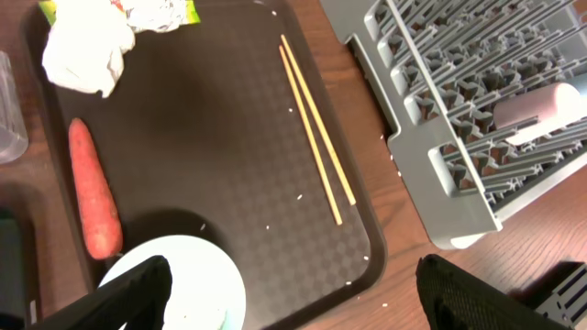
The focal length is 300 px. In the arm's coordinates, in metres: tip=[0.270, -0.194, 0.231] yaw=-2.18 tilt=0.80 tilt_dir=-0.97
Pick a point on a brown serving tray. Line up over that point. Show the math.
Brown serving tray: pixel (203, 146)
Spot straight below the gripper: (220, 256)
Gap right in the picture ≈ -0.022 m
Gap up in the picture ≈ 0.116 m
Picture right, in the arm's axes = (cos(yaw), sin(yaw)) = (cos(-2.18), sin(-2.18)) = (-0.572, -0.820)
Picture up, in the arm's axes = (-sin(yaw), cos(yaw)) = (0.820, -0.572)
Move = gap right · picture right + gap up · picture up = -0.022 · (-0.572, -0.820) + 0.116 · (0.820, -0.572) = (0.108, -0.048) m
Target = tip + move = (0.270, -0.194) + (0.108, -0.048) = (0.378, -0.242) m
Length of the move = √(0.108² + (-0.048)²) = 0.118 m
Already lined up (within 0.02 m)? 0.118 ≥ 0.02, so no
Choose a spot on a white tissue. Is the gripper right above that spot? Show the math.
White tissue: pixel (90, 35)
Spot straight below the gripper: (220, 256)
Gap right in the picture ≈ -0.142 m
Gap up in the picture ≈ 0.211 m
Picture right, in the arm's axes = (cos(yaw), sin(yaw)) = (cos(-2.18), sin(-2.18)) = (-0.572, -0.820)
Picture up, in the arm's axes = (-sin(yaw), cos(yaw)) = (0.820, -0.572)
Move = gap right · picture right + gap up · picture up = -0.142 · (-0.572, -0.820) + 0.211 · (0.820, -0.572) = (0.254, -0.004) m
Target = tip + move = (0.270, -0.194) + (0.254, -0.004) = (0.524, -0.198) m
Length of the move = √(0.254² + (-0.004)²) = 0.254 m
Lined up (within 0.02 m)? 0.254 ≥ 0.02, so no
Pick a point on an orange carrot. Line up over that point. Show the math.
Orange carrot: pixel (101, 223)
Spot straight below the gripper: (220, 256)
Gap right in the picture ≈ -0.102 m
Gap up in the picture ≈ 0.027 m
Picture right, in the arm's axes = (cos(yaw), sin(yaw)) = (cos(-2.18), sin(-2.18)) = (-0.572, -0.820)
Picture up, in the arm's axes = (-sin(yaw), cos(yaw)) = (0.820, -0.572)
Move = gap right · picture right + gap up · picture up = -0.102 · (-0.572, -0.820) + 0.027 · (0.820, -0.572) = (0.080, 0.068) m
Target = tip + move = (0.270, -0.194) + (0.080, 0.068) = (0.350, -0.126) m
Length of the move = √(0.080² + 0.068²) = 0.105 m
Already lined up (within 0.02 m)? 0.105 ≥ 0.02, so no
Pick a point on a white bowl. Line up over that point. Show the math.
White bowl: pixel (206, 302)
Spot straight below the gripper: (220, 256)
Gap right in the picture ≈ -0.006 m
Gap up in the picture ≈ -0.042 m
Picture right, in the arm's axes = (cos(yaw), sin(yaw)) = (cos(-2.18), sin(-2.18)) = (-0.572, -0.820)
Picture up, in the arm's axes = (-sin(yaw), cos(yaw)) = (0.820, -0.572)
Move = gap right · picture right + gap up · picture up = -0.006 · (-0.572, -0.820) + (-0.042) · (0.820, -0.572) = (-0.031, 0.029) m
Target = tip + move = (0.270, -0.194) + (-0.031, 0.029) = (0.239, -0.165) m
Length of the move = √((-0.031)² + 0.029²) = 0.042 m
Already lined up (within 0.02 m)? 0.042 ≥ 0.02, so no
